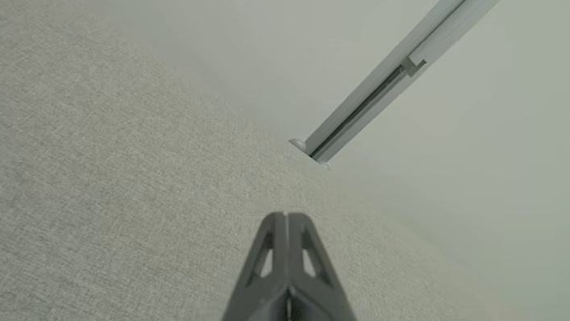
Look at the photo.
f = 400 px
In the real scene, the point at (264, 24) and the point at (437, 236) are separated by 59.0 centimeters, point to point.
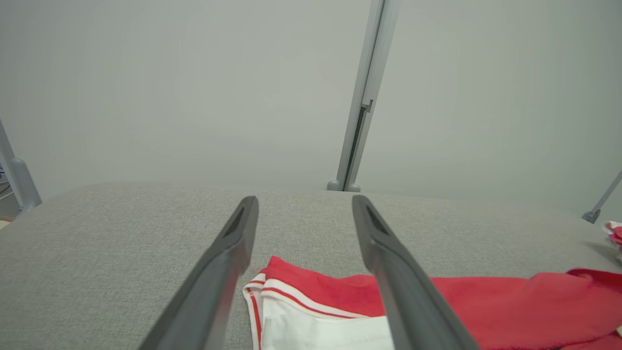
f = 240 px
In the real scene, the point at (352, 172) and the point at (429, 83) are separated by 33.6 centimeters, point to point.
